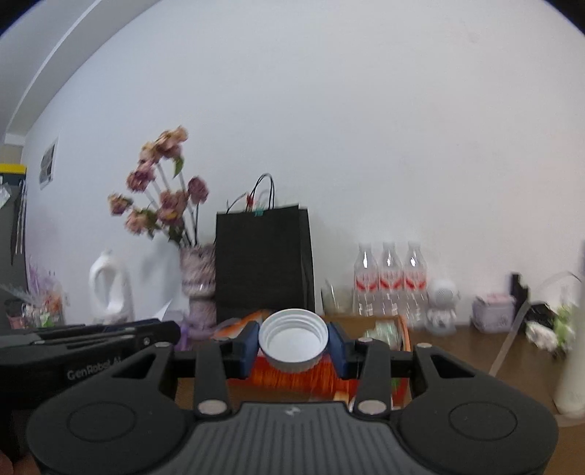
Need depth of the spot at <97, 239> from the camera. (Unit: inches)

42.9 in

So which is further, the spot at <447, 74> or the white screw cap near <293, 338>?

the spot at <447, 74>

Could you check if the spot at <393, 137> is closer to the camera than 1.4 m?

yes

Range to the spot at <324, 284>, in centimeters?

73.9 cm

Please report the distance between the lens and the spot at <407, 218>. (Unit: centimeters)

64.9 cm

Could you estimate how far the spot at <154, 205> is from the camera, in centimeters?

89.0 cm

